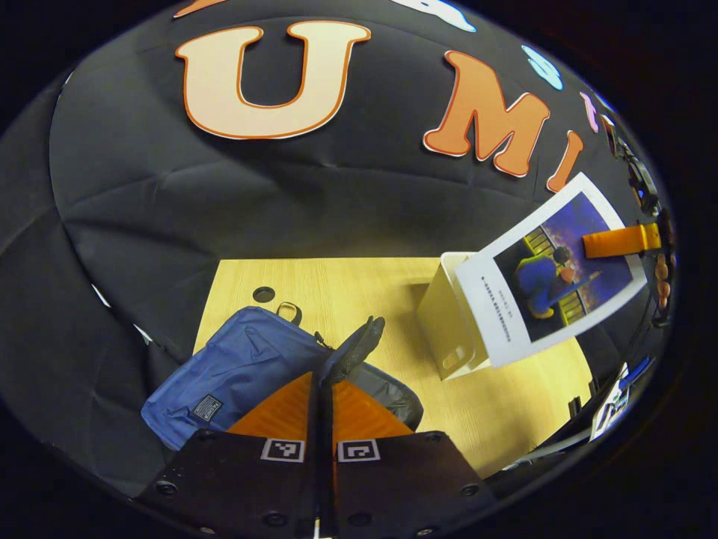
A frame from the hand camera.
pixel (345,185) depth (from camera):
19 inches
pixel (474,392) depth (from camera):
17 inches
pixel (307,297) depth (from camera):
23 inches
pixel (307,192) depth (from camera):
19 inches
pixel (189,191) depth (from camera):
15 inches
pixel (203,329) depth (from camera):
17 inches
